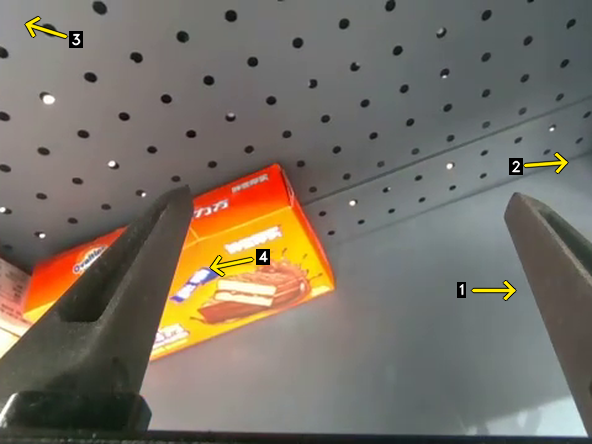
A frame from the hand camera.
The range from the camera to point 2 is 30.3 cm.
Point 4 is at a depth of 25.5 cm.
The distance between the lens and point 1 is 26.0 cm.
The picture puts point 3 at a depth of 18.3 cm.
